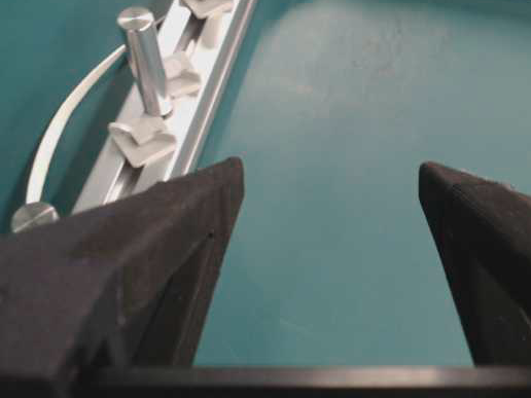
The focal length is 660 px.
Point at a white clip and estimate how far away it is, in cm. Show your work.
Pixel: (142, 138)
Edges: (119, 148), (165, 125)
Span in pixels = sqrt((165 - 119)^2 + (148 - 125)^2) = 51 px
Actual span ≈ 2.0 cm
Distance = focal length * actual span / span in pixels = 660 * 2.0 / 51 = 25.9 cm
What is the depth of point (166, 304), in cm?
13.3
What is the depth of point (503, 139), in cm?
30.6
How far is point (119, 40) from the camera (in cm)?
32.5
